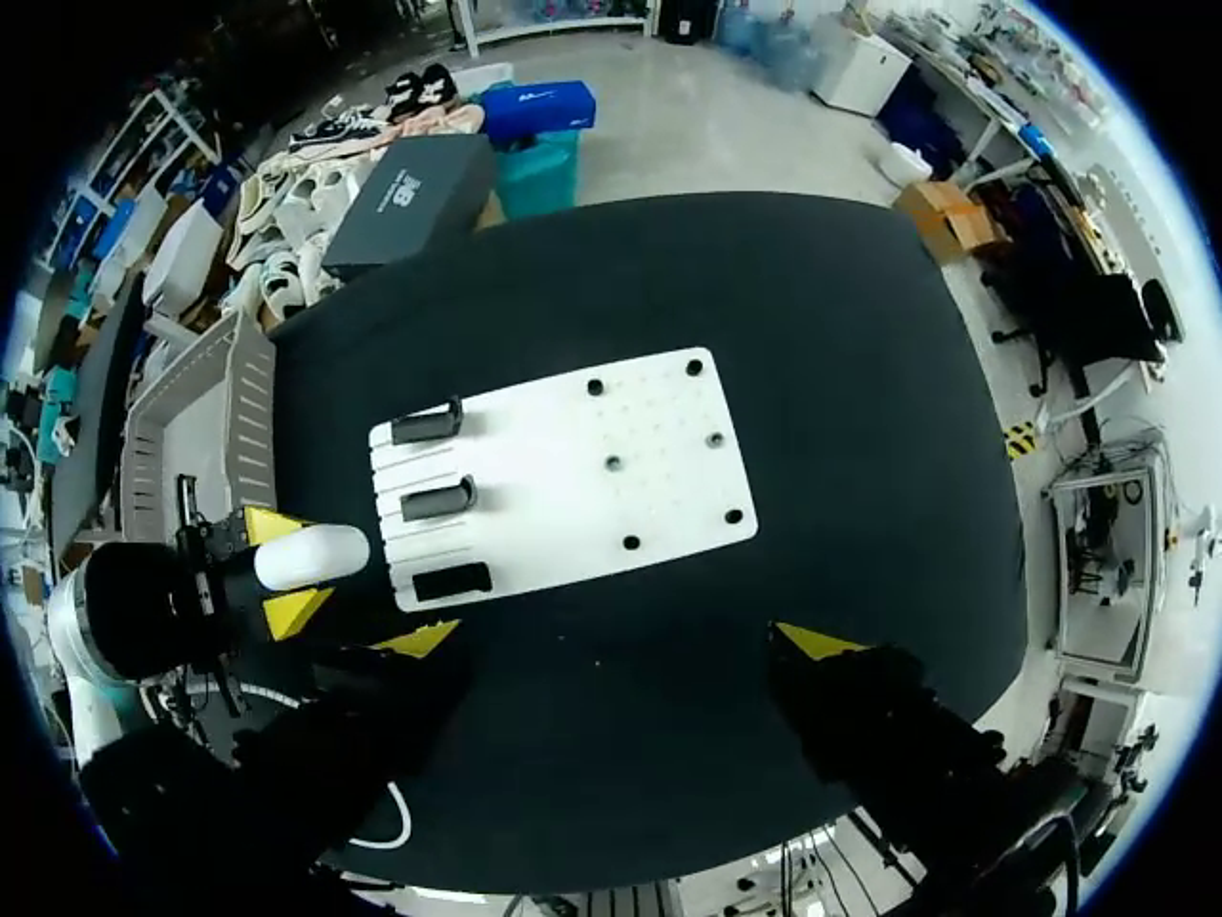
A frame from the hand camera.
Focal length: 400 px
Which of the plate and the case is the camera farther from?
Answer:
The plate.
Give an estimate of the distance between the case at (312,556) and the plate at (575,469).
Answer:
204 mm.
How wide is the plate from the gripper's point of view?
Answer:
159 mm.
